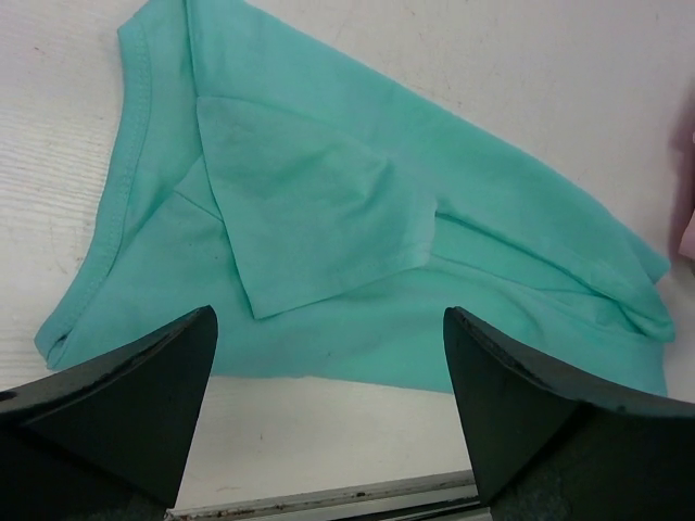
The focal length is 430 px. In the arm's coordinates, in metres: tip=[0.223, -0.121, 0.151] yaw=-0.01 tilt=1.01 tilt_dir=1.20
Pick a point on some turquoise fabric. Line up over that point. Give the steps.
Turquoise fabric: pixel (290, 192)
Spot straight below the gripper: (233, 296)
Gap right in the image ~ 0.036 m
Gap up in the image ~ 0.069 m
Image right, in the arm's axes = (cos(yaw), sin(yaw)) = (cos(-0.01), sin(-0.01)) = (1.000, -0.010)
Image up, in the arm's axes = (-sin(yaw), cos(yaw)) = (0.010, 1.000)
Move = gap right * image right + gap up * image up = 0.036 * (1.000, -0.010) + 0.069 * (0.010, 1.000) = (0.037, 0.069) m
Goal = tip + move = (0.223, -0.121) + (0.037, 0.069) = (0.260, -0.052) m
Distance to move = sqrt(0.037**2 + 0.069**2) = 0.078 m
Lined up before moving (within 0.02 m)? 0.078 >= 0.02, so no
